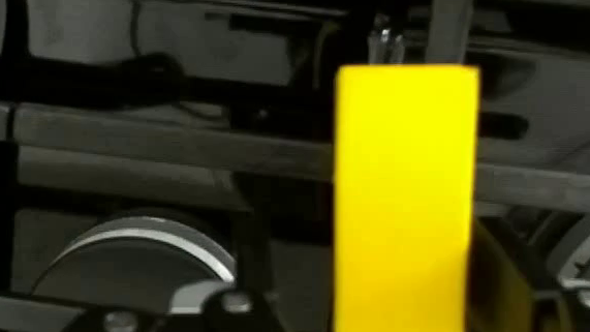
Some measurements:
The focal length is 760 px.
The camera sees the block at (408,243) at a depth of 16.4 centimeters.
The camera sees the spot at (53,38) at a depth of 23.5 centimeters.
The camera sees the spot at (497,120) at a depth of 24.2 centimeters.
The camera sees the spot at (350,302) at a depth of 16.6 centimeters.
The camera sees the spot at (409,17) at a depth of 23.0 centimeters.
